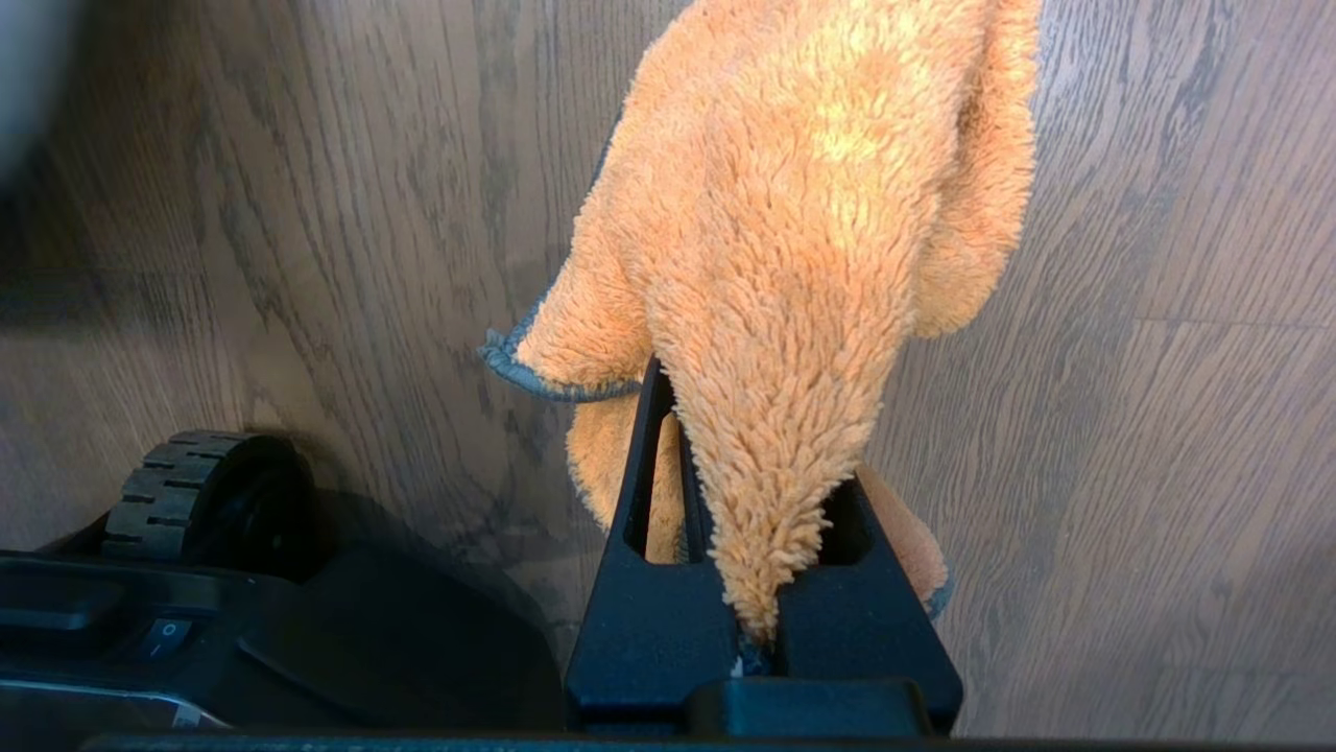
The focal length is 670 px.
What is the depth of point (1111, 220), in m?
0.37
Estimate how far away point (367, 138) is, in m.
0.40
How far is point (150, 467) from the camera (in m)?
0.42
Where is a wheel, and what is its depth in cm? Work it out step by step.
Location: (209, 502)
Endpoints: (122, 488), (318, 511)
Apparent size = sqrt((318 - 122)^2 + (511 - 488)^2) = 197 px
Physical size ≈ 12.7 cm
Distance from the camera = focal length * physical size / apparent size = 670 * 12.7 / 197 = 43.2 cm
